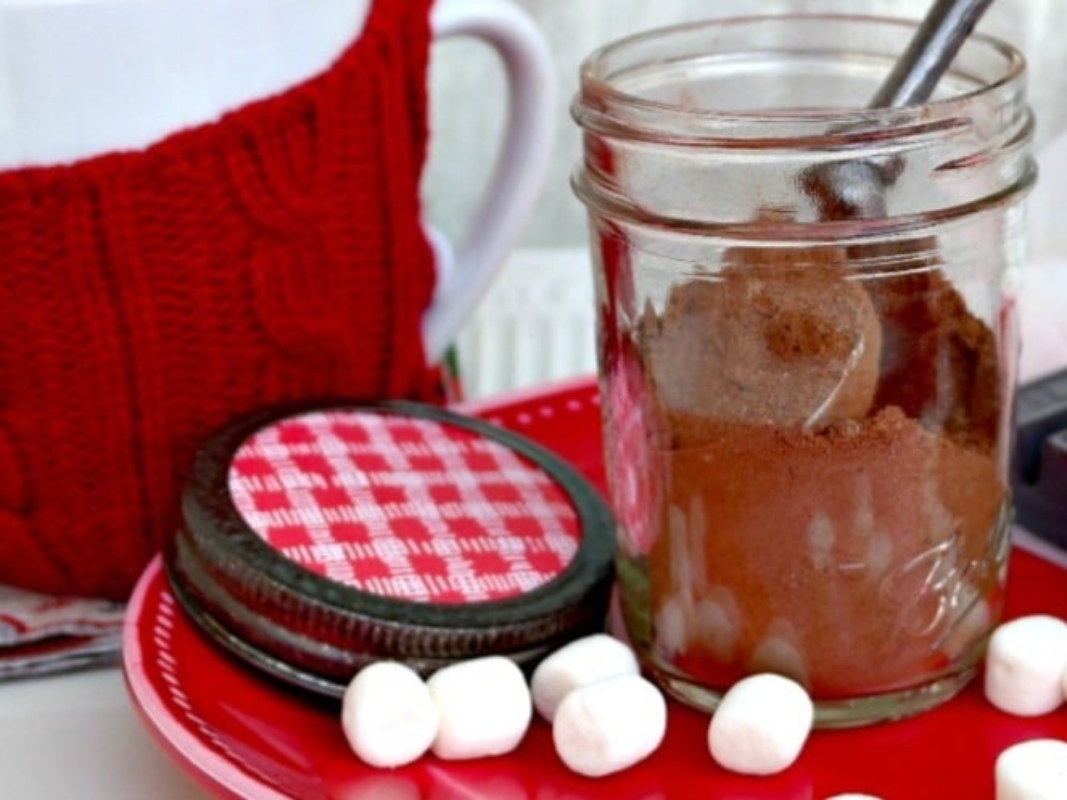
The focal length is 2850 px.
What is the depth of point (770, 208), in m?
0.406
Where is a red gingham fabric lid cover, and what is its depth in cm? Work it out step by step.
Location: (403, 506)
Opposite edges: (229, 469), (578, 546)
Span in the image = √((578 - 229)² + (546 - 469)²) = 357 px
Physical span ≈ 5.7 cm
Distance = focal length · physical span / span in the image = 2850 · 5.7 / 357 = 45.5 cm
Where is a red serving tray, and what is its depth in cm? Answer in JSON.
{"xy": [876, 755], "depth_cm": 41.5}
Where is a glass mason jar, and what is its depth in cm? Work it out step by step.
Location: (805, 353)
Opposite edges: (786, 16), (829, 723)
Span in the image = √((829 - 786)² + (723 - 16)²) = 708 px
Physical span ≈ 10.3 cm
Distance = focal length · physical span / span in the image = 2850 · 10.3 / 708 = 41.5 cm
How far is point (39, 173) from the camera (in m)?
0.444
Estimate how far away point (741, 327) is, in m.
0.407
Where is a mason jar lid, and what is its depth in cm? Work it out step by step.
Location: (385, 543)
Opposite edges: (171, 540), (612, 548)
Span in the image = √((612 - 171)² + (548 - 540)²) = 441 px
Physical span ≈ 6.8 cm
Distance = focal length · physical span / span in the image = 2850 · 6.8 / 441 = 43.9 cm
